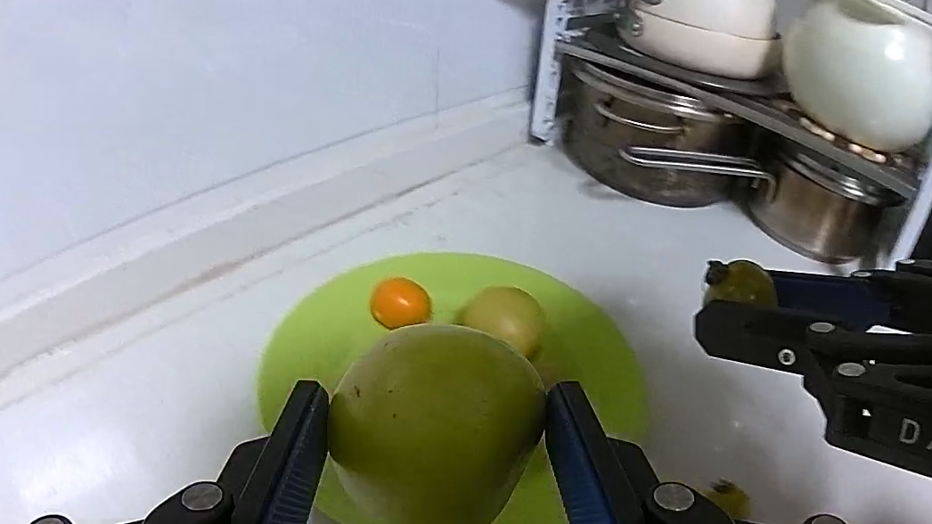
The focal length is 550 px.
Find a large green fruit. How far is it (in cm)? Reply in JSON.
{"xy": [435, 442], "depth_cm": 9.7}
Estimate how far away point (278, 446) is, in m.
0.09
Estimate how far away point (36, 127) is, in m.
0.26
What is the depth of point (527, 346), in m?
0.30
